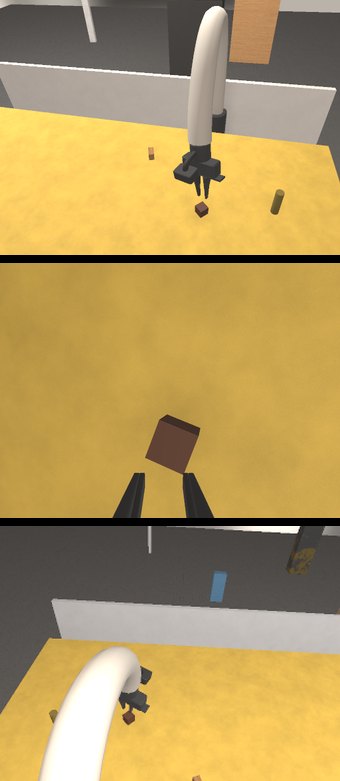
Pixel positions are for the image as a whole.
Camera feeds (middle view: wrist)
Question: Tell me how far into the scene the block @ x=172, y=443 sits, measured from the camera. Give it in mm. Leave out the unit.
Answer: 138

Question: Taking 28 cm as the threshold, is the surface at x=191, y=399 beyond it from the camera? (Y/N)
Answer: N

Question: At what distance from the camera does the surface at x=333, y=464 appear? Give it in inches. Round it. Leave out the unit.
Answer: 6

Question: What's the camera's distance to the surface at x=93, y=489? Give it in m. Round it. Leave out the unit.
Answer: 0.18

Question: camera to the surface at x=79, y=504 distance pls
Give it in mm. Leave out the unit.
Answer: 179

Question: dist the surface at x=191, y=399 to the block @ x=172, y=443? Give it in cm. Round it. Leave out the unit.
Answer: 4

